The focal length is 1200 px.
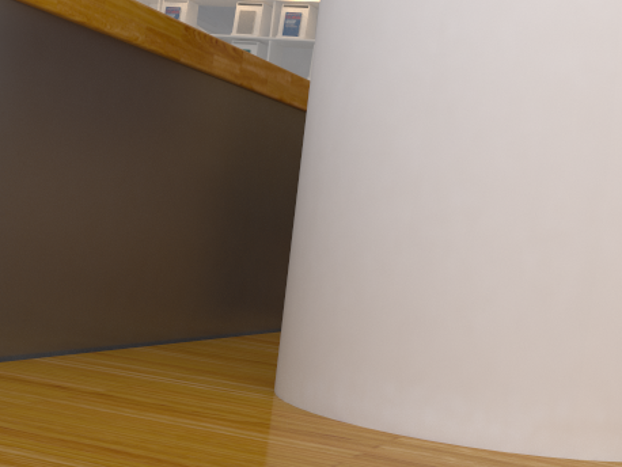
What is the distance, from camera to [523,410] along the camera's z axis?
1.03m

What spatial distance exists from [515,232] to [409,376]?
0.51ft

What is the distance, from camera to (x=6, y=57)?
3.88ft

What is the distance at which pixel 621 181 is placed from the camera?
40.8 inches

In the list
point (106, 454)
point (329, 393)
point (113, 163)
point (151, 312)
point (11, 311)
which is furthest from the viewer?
point (151, 312)

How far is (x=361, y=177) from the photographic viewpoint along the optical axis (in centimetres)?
109

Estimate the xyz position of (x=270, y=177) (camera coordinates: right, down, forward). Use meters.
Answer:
(-0.06, -0.09, 1.87)

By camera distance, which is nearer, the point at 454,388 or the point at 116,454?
the point at 116,454

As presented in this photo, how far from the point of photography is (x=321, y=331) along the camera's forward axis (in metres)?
1.12

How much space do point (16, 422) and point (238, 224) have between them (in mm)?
897

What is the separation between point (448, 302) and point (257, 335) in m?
0.82

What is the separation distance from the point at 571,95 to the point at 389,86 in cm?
16

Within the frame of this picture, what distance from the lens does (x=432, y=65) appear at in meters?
1.06

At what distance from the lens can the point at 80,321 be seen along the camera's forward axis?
137 cm

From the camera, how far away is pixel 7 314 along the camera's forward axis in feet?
4.03

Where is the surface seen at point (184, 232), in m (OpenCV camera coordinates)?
(-0.17, 0.00, 1.60)

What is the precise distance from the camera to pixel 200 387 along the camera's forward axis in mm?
1196

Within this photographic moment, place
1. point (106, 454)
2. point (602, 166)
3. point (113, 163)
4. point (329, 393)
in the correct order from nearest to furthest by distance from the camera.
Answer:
point (106, 454) → point (602, 166) → point (329, 393) → point (113, 163)

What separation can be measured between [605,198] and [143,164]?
0.63m

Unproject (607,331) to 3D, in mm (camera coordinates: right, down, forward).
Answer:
(254, 85, 1038)

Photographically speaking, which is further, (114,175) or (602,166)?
(114,175)

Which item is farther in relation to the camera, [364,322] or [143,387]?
[143,387]

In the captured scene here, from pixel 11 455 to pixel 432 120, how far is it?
1.56 ft
